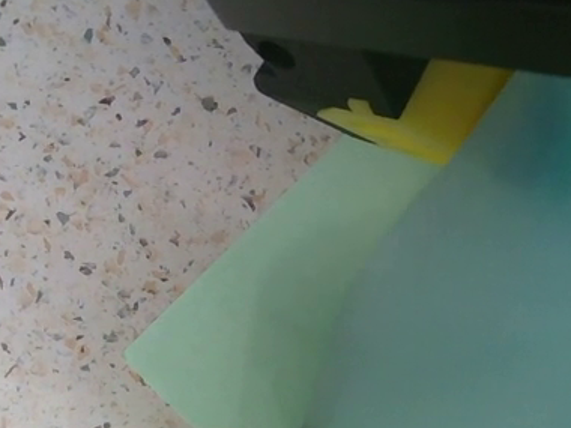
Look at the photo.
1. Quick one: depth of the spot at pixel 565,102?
15.0 centimetres
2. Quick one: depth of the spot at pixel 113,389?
12.9 centimetres
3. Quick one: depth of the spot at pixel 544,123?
14.9 centimetres
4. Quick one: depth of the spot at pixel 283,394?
13.5 centimetres
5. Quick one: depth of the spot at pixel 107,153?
13.2 centimetres
